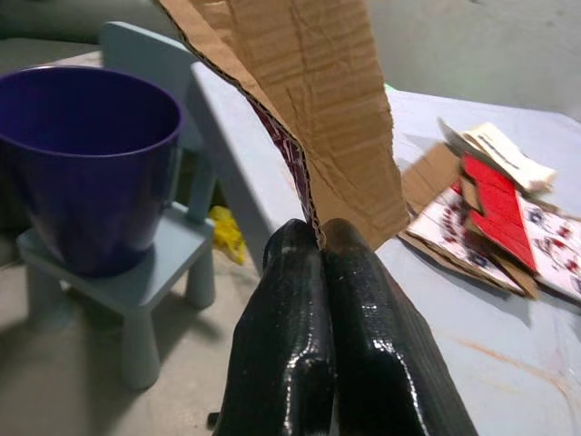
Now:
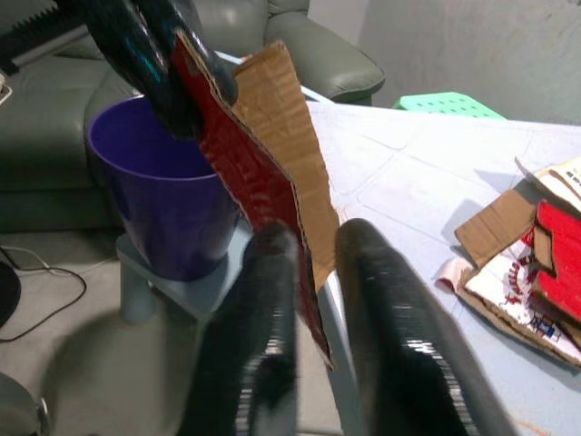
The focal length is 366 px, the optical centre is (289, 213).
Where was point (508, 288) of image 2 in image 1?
[444, 230]
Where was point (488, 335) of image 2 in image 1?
[432, 273]
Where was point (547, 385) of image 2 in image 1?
[486, 310]
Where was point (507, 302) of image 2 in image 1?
[444, 241]
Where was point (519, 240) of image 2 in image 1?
[449, 188]
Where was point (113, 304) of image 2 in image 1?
[19, 314]
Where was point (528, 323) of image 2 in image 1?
[465, 258]
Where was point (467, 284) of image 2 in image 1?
[408, 229]
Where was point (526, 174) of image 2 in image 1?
[448, 134]
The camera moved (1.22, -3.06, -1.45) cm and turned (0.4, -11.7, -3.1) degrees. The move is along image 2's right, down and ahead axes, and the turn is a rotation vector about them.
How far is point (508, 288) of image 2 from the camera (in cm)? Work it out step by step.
Same point in image 1: (444, 230)
Lens distortion: small
Corrected for the turn = (444, 230) rotated by (-0.4, 11.7, 3.1) degrees = (541, 246)
Shift in y = 246 - 288 = -42 px
Pixels from centre = 246 - 213 = 33 px
Depth = (focal length × move down - pixels from centre × move ahead) / shift = (366 × (-3.06) - 33 × (-1.45)) / (-42) = (-1119.96 - (-47.85)) / (-42) = -1072.11 / (-42) = 25.5 cm
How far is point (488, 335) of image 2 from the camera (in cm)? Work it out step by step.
Same point in image 1: (432, 273)
Lens distortion: small
Corrected for the turn = (432, 273) rotated by (-0.4, 11.7, 3.1) degrees = (523, 293)
Shift in y = 293 - 335 = -42 px
Pixels from centre = 293 - 213 = 80 px
Depth = (focal length × move down - pixels from centre × move ahead) / shift = (366 × (-3.06) - 80 × (-1.45)) / (-42) = (-1119.96 - (-116)) / (-42) = -1003.96 / (-42) = 23.9 cm
